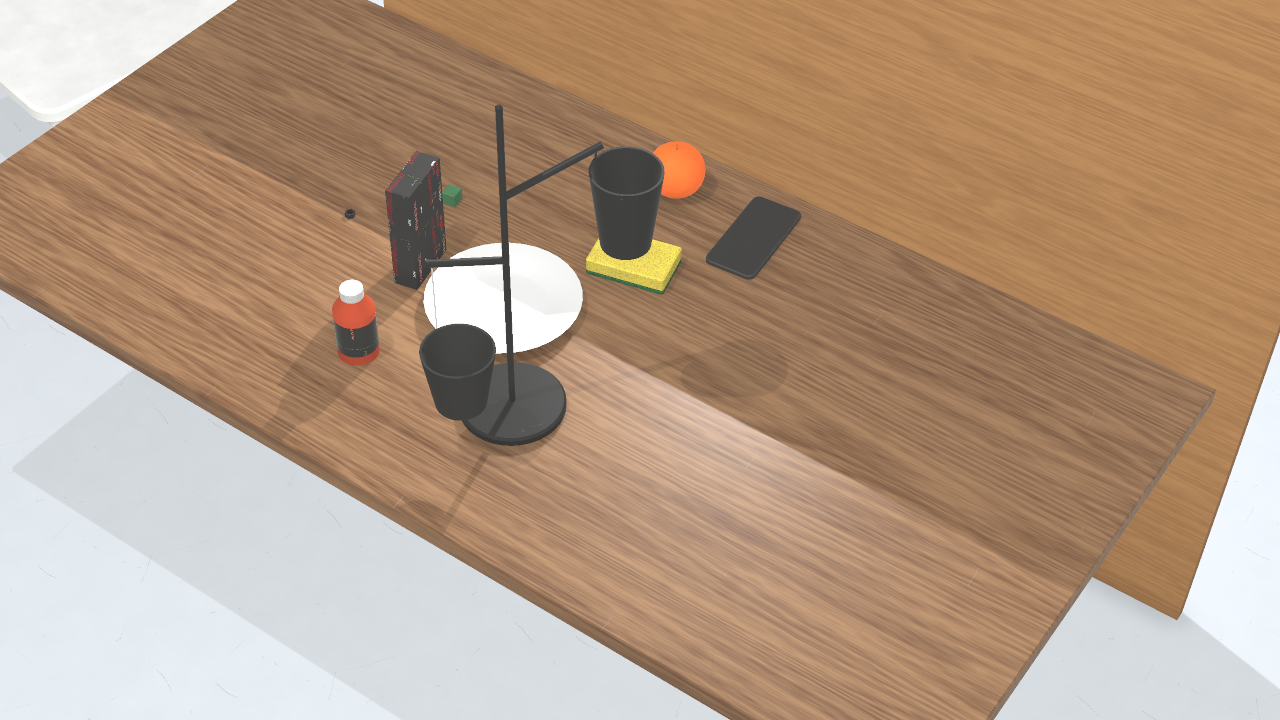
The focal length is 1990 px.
Q1. What's the z-distance of the cube seen at (x=452, y=195) from the camera? Roughly is fine.
A1. 2.7 m

Q2. In this picture, how far from the camera is the bottle seen at (x=355, y=325)? Roughly is fine.
A2. 2.5 m

Q3. Between the surface at (x=432, y=557) and the sponge seen at (x=639, y=270), which is nearer the lens?
A3. The sponge seen at (x=639, y=270)

Q4. Given the phone seen at (x=753, y=238) and the surface at (x=282, y=589), return the one closer to the camera.
A4. The phone seen at (x=753, y=238)

Q5. Camera distance of the surface at (x=1238, y=155)? Roughly is fine.
A5. 2.6 m

Q6. Find the distance between the surface at (x=644, y=263) and the camera. Roughly is fine.
A6. 2.6 m

Q7. Under 6 m from the camera, the surface at (x=489, y=414)?
A7. Yes

Q8. Checking: how far is the surface at (x=359, y=302) from my camera right now? Roughly is fine.
A8. 2.5 m

